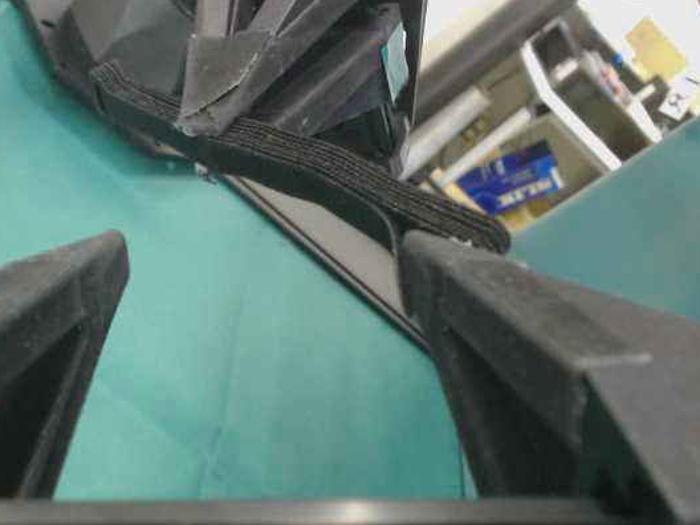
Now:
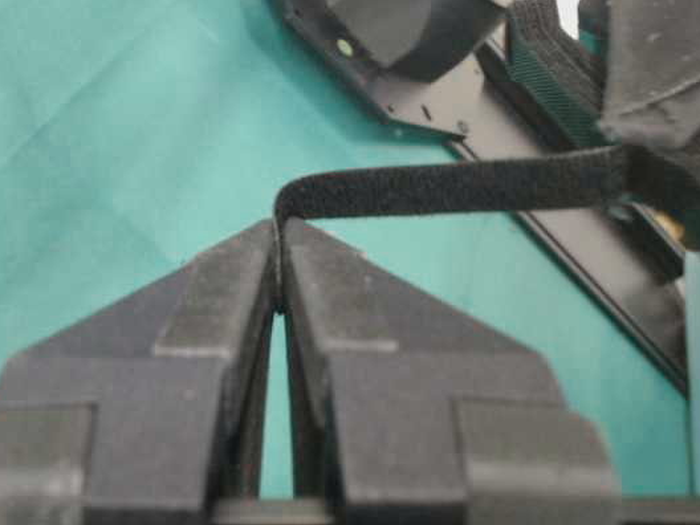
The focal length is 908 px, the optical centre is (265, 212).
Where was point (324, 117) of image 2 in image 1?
[97, 155]
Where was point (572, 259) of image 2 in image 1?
[340, 266]
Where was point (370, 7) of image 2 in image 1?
[129, 57]
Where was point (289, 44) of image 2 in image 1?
[60, 94]
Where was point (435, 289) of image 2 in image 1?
[212, 297]
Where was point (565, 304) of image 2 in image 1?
[336, 305]
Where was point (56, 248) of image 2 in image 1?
out of view
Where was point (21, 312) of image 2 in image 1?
out of view
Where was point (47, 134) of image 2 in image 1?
out of view
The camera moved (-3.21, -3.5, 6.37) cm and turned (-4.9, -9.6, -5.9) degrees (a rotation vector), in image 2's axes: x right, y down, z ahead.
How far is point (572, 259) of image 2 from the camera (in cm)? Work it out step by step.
In image 1: (340, 266)
Lens distortion: small
Corrected for the turn = (340, 266) rotated by (4.9, 9.6, 5.9) degrees = (494, 204)
Disparity in x = 494 - 572 = -78 px
Pixels from centre = 494 - 265 = 229 px
Depth = (focal length * move right - pixels from centre * move ahead) / disparity = (908 * (-3.21) - 229 * 6.37) / (-78) = (-2914.68 - 1458.73) / (-78) = -4373.41 / (-78) = 56.1 cm
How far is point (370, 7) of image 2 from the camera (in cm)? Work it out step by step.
In image 1: (129, 57)
Lens distortion: small
Corrected for the turn = (129, 57) rotated by (4.9, 9.6, 5.9) degrees = (302, -28)
Disparity in x = 302 - 370 = -68 px
Pixels from centre = 302 - 265 = 37 px
Depth = (focal length * move right - pixels from centre * move ahead) / disparity = (908 * (-3.21) - 37 * 6.37) / (-68) = (-2914.68 - 235.69) / (-68) = -3150.37 / (-68) = 46.3 cm
